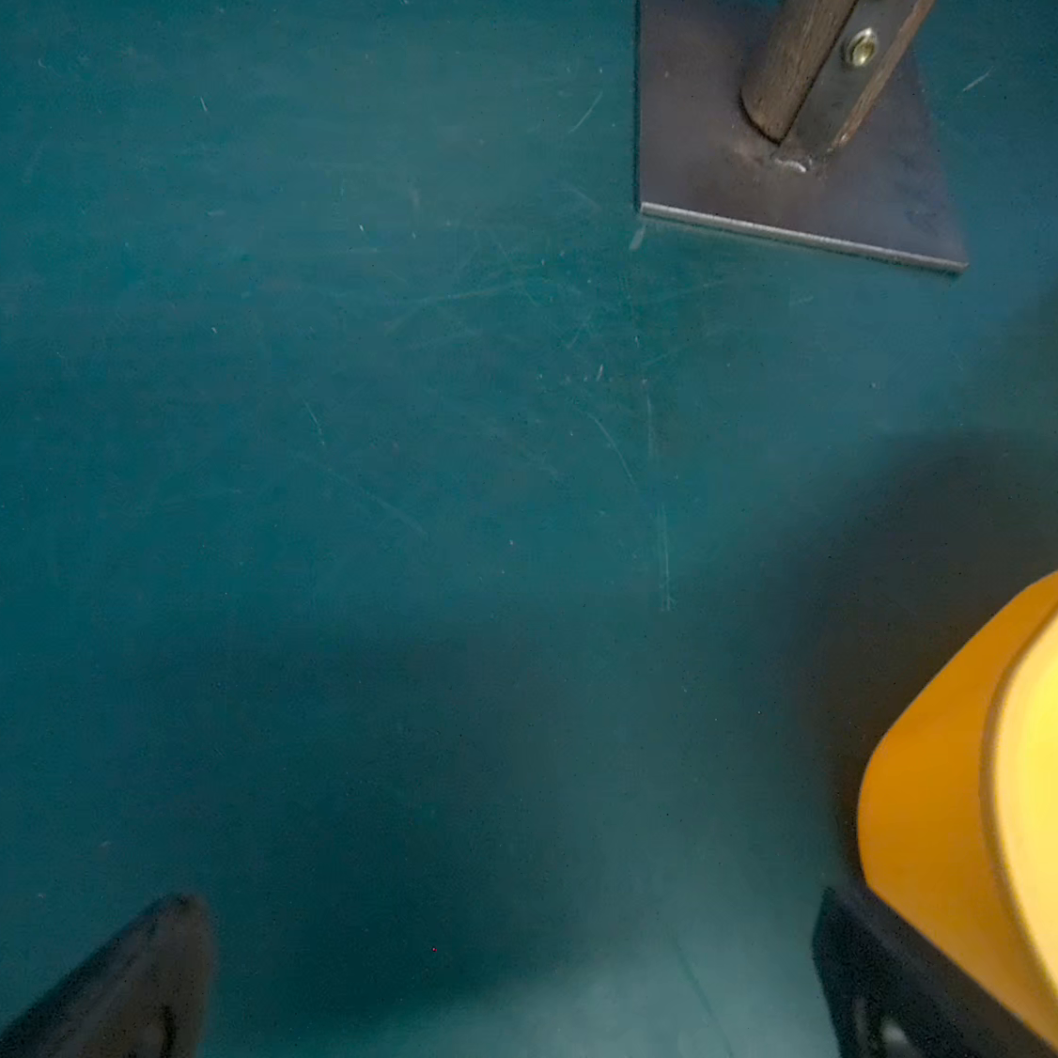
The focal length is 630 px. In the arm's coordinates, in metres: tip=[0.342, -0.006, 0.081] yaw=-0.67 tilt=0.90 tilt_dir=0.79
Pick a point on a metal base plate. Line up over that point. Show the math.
Metal base plate: pixel (868, 202)
Spot straight below the gripper: (481, 869)
Offset right in the picture ≈ 0.155 m
Offset up in the picture ≈ 0.229 m
Picture right, in the arm's axes = (cos(yaw), sin(yaw)) = (cos(-0.67), sin(-0.67)) = (0.784, -0.621)
Picture up, in the arm's axes = (-sin(yaw), cos(yaw)) = (0.621, 0.784)
Move = offset right × picture right + offset up × picture up = 0.155 × (0.784, -0.621) + 0.229 × (0.621, 0.784) = (0.264, 0.083) m
New position = tip + move = (0.342, -0.006) + (0.264, 0.083) = (0.606, 0.077) m
Distance to move = √(0.264² + 0.083²) = 0.277 m
Already lined up (within 0.02 m)? 0.277 ≥ 0.02, so no
